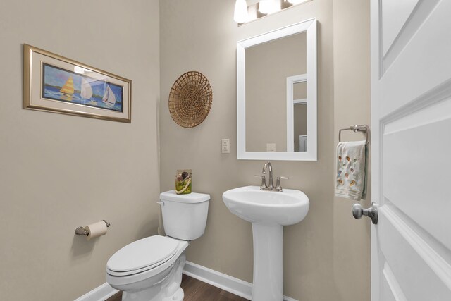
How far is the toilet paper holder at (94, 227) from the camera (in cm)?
148.3
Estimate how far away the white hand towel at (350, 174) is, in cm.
107.7
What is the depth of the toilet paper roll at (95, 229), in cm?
149.8
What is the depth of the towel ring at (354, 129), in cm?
106.5
